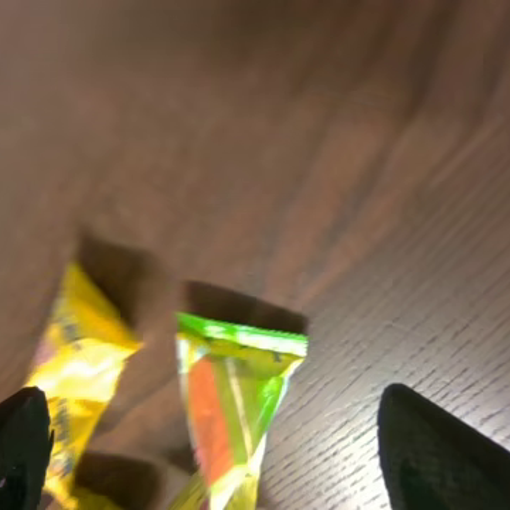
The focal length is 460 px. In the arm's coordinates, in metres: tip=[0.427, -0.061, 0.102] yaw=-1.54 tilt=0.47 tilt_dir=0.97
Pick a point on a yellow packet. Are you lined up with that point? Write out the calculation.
Yellow packet: at (87, 347)
Going straight down, the gripper lands at: (306, 298)
Offset right in the picture ≈ -0.093 m
Offset up in the picture ≈ -0.026 m
Picture right, in the arm's axes = (cos(yaw), sin(yaw)) = (cos(-1.54), sin(-1.54)) = (0.031, -1.000)
Picture up, in the arm's axes = (-sin(yaw), cos(yaw)) = (1.000, 0.031)
Move = offset right · picture right + offset up · picture up = -0.093 · (0.031, -1.000) + (-0.026) · (1.000, 0.031) = (-0.029, 0.092) m
Goal = tip + move = (0.427, -0.061) + (-0.029, 0.092) = (0.398, 0.031) m
Length of the move = √((-0.029)² + 0.092²) = 0.096 m
Lined up (within 0.02 m)? 0.096 ≥ 0.02, so no
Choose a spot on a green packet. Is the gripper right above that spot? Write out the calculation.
Green packet: at (241, 360)
Going straight down, the gripper lands at: (306, 298)
Offset right in the picture ≈ -0.024 m
Offset up in the picture ≈ -0.026 m
Picture right, in the arm's axes = (cos(yaw), sin(yaw)) = (cos(-1.54), sin(-1.54)) = (0.031, -1.000)
Picture up, in the arm's axes = (-sin(yaw), cos(yaw)) = (1.000, 0.031)
Move = offset right · picture right + offset up · picture up = -0.024 · (0.031, -1.000) + (-0.026) · (1.000, 0.031) = (-0.027, 0.023) m
Goal = tip + move = (0.427, -0.061) + (-0.027, 0.023) = (0.400, -0.038) m
Length of the move = √((-0.027)² + 0.023²) = 0.035 m
Lined up (within 0.02 m)? 0.035 ≥ 0.02, so no
